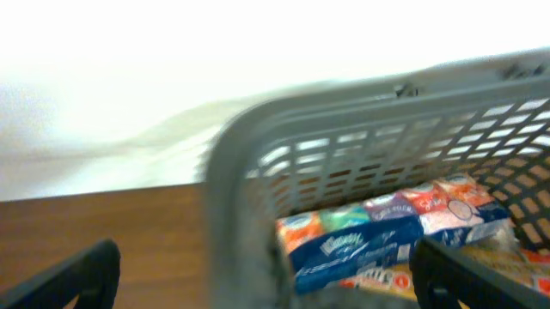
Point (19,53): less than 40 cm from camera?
Yes.
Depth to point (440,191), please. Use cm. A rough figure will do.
34 cm.
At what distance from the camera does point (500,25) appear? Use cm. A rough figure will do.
26 cm.
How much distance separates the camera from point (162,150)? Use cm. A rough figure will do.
39 cm.
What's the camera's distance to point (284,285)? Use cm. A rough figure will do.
33 cm.
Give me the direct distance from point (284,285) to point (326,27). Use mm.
285 mm.
